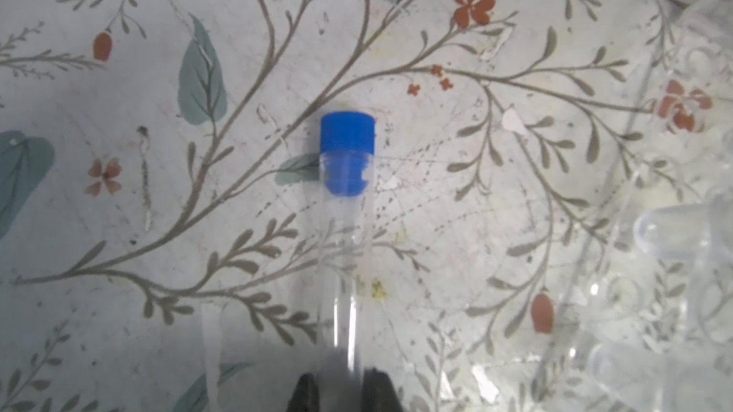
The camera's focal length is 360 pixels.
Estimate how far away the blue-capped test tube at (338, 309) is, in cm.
9.8
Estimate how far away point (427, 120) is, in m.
0.112
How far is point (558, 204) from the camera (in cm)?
11.1
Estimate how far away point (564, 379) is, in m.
0.103
